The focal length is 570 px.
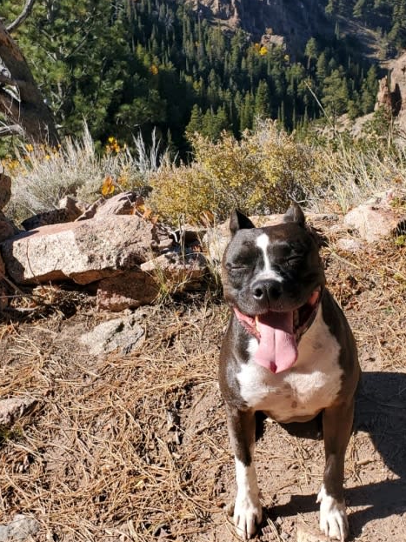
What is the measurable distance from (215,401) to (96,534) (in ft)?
2.59

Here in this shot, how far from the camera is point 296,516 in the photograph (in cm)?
213

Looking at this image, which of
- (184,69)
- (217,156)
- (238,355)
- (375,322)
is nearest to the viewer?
(238,355)

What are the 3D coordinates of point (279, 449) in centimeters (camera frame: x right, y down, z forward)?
(33, 76, 246)

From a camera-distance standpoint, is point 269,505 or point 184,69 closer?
point 269,505

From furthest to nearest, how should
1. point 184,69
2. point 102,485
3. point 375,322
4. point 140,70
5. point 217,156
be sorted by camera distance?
point 184,69 → point 140,70 → point 217,156 → point 375,322 → point 102,485

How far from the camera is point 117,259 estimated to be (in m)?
3.20

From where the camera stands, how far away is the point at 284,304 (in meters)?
1.70

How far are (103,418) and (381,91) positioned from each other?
2776 centimetres

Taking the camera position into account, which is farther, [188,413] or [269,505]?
[188,413]

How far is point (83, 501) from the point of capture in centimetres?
230

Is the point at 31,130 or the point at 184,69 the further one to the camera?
the point at 184,69

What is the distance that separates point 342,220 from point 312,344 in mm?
2417

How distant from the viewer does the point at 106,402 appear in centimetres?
275

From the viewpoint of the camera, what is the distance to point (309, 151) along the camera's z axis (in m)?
5.57

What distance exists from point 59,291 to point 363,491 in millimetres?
2038

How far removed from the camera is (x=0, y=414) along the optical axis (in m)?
2.66

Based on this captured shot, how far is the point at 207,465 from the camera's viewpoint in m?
2.40

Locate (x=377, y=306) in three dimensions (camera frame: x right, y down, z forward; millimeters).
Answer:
(1008, 205, 3210)

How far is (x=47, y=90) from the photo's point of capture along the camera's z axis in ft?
54.9

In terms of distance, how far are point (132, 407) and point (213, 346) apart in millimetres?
559

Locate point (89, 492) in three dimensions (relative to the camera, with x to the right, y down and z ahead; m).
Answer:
(-0.44, 0.87, 2.33)

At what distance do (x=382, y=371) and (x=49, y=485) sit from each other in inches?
63.2
